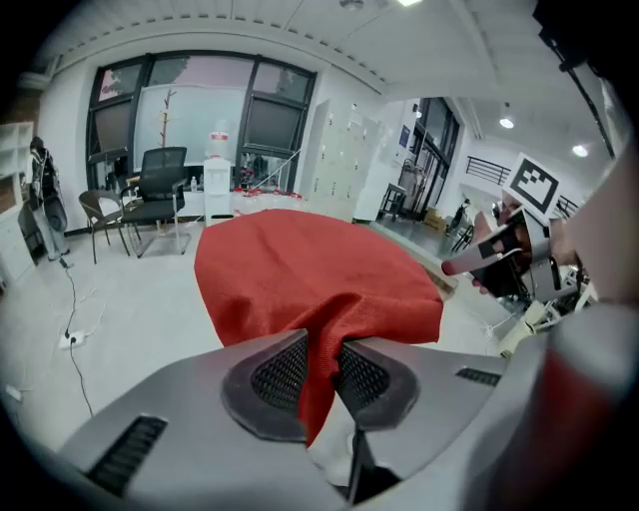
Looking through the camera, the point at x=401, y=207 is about 372.7 cm away.
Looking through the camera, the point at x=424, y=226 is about 384.0 cm away.
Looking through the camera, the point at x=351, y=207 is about 225.9 cm away.
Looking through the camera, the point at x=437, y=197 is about 436.7 cm away.
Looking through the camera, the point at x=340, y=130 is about 153.8 cm away.
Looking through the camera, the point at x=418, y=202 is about 400.2 cm away.
